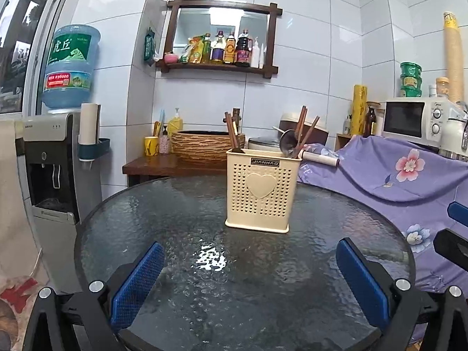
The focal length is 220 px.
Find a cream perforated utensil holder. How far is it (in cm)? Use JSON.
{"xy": [261, 178], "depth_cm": 40.8}
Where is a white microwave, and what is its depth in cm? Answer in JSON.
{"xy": [415, 119], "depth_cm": 83.4}
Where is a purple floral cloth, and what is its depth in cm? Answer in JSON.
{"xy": [403, 181], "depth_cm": 77.2}
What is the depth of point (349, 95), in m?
1.416
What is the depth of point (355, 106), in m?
1.282
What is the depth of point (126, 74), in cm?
81.4
